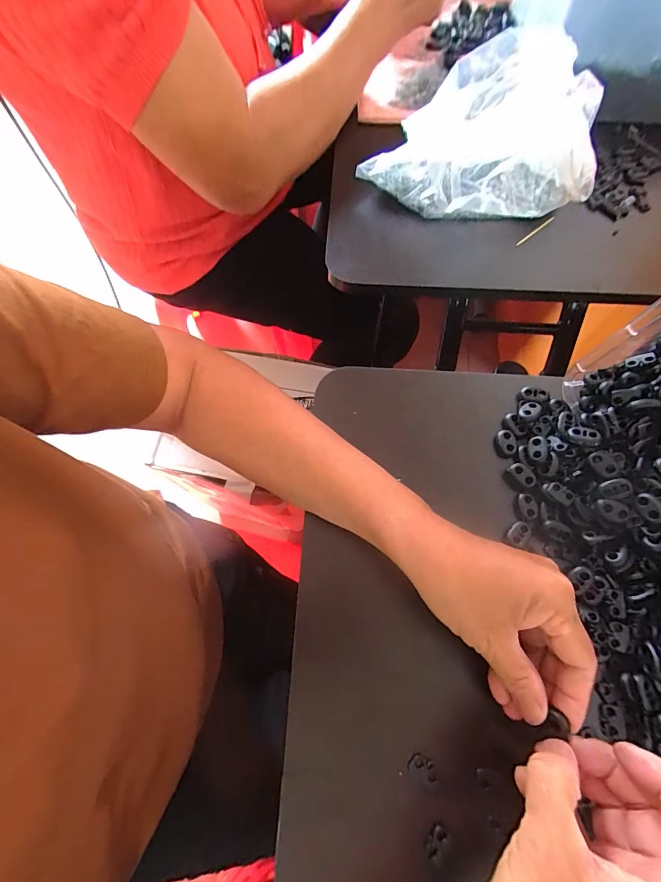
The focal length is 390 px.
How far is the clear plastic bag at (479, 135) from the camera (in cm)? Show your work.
Edges: (355, 170), (596, 170)
Physical span ~ 24.0 cm
Span in pixels = 596 - 355 = 241 px
Distance from the camera = focal length * physical span / span in pixels = 390 * 24.0 / 241 = 38.8 cm
